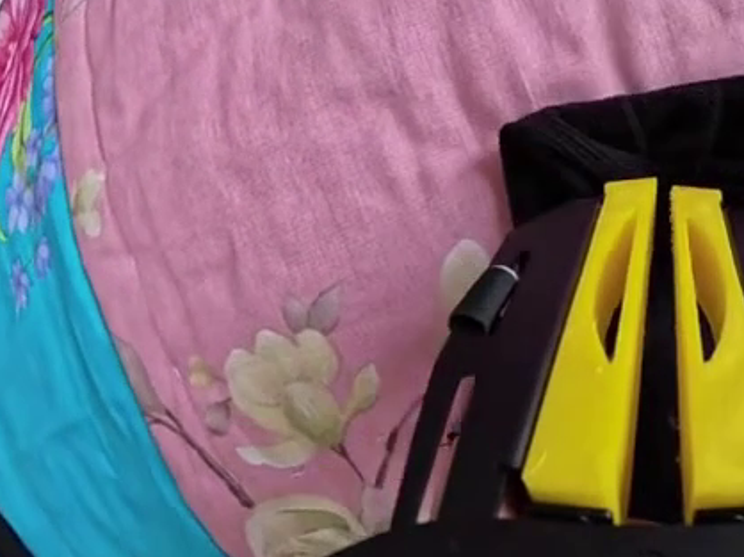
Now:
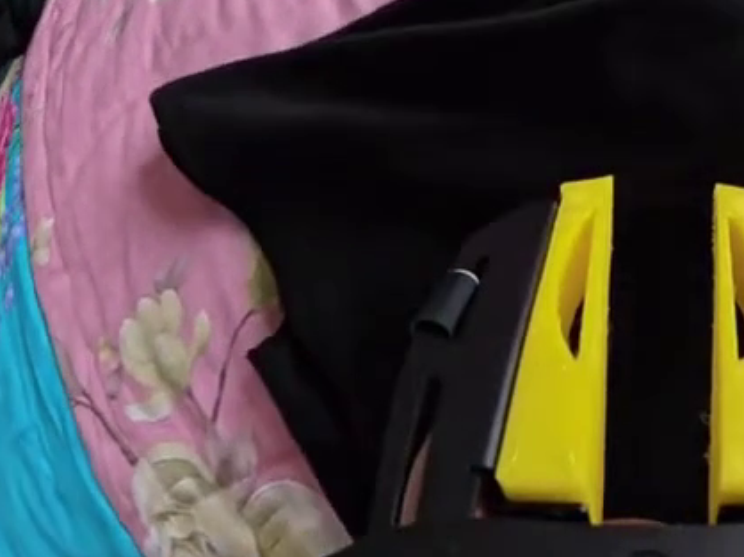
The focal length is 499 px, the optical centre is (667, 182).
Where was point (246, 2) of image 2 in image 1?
out of view
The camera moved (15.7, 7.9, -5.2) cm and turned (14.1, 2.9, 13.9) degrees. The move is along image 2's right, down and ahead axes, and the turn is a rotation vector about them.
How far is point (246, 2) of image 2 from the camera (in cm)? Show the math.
In image 1: out of view, so can't triangulate
Estimated depth: about 26.8 cm
